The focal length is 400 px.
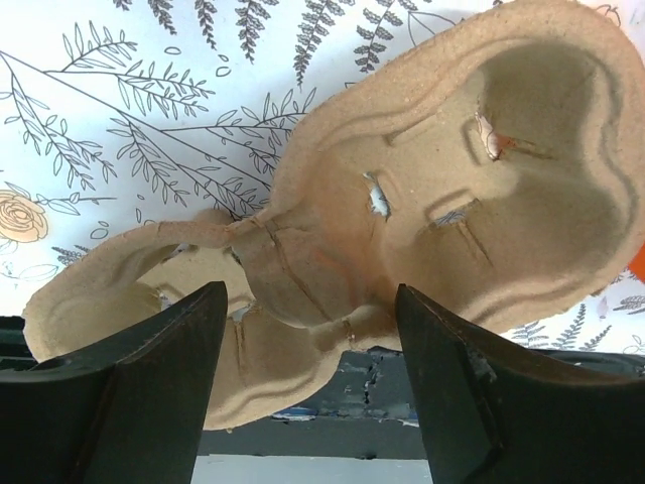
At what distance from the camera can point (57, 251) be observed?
0.573ft

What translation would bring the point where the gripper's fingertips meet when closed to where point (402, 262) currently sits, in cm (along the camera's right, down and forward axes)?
(3.8, -1.1, 1.4)

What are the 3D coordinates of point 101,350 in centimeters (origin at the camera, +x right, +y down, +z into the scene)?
(-4.5, 2.2, 8.3)

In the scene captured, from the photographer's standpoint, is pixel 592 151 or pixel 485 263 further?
pixel 485 263

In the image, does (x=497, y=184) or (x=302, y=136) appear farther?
(x=497, y=184)

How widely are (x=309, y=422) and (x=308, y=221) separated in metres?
0.190

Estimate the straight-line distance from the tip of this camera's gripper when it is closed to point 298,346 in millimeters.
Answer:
26

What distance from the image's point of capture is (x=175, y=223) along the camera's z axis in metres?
0.117

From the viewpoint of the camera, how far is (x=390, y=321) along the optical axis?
0.481 feet

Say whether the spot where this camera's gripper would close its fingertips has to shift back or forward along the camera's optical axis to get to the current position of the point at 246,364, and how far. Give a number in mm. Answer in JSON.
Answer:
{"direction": "forward", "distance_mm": 21}

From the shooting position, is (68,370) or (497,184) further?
(497,184)

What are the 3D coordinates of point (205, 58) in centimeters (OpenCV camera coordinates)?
(-3.6, -6.2, 13.0)

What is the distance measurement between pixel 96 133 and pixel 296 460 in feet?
0.856

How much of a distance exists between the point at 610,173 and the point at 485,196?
48 millimetres

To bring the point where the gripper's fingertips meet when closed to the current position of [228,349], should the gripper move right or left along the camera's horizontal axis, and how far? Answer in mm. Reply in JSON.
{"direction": "left", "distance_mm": 37}

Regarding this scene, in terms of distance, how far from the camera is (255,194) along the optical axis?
0.161 m

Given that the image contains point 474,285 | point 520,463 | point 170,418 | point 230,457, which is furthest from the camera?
point 230,457

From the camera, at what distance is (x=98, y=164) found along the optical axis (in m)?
0.151

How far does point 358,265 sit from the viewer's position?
0.432ft

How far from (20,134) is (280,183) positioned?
0.106 meters

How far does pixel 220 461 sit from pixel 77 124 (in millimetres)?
254

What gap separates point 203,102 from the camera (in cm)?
13.8

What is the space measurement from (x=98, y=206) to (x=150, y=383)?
10.7 centimetres

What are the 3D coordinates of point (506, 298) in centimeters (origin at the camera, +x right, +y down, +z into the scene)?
(6.5, 1.8, 13.4)

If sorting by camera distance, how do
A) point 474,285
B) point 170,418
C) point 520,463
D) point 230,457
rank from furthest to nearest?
point 230,457
point 474,285
point 170,418
point 520,463

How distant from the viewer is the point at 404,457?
297 millimetres

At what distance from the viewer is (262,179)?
157 mm
